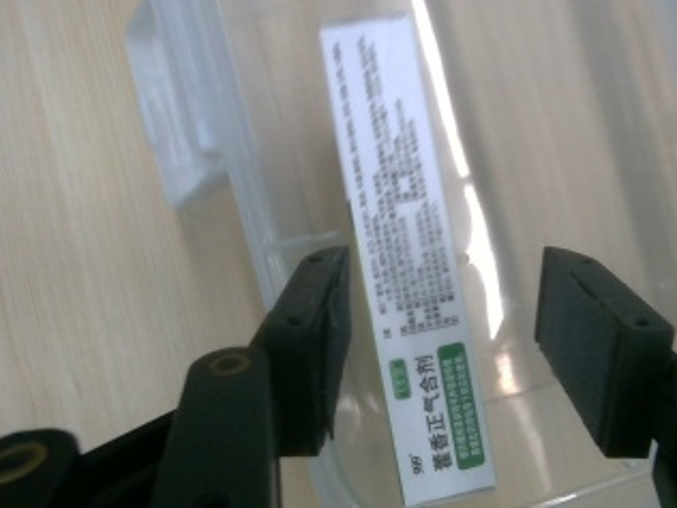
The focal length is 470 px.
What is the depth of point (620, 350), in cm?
7.2
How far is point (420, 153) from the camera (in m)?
0.132
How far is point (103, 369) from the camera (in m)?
0.219
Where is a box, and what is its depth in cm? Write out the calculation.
Location: (410, 260)
Edges: (363, 267), (452, 251)
Apparent size = sqrt((452 - 363)^2 + (267 - 251)^2) = 90 px
Physical size ≈ 2.6 cm
Distance = focal length * physical size / apparent size = 470 * 2.6 / 90 = 13.6 cm
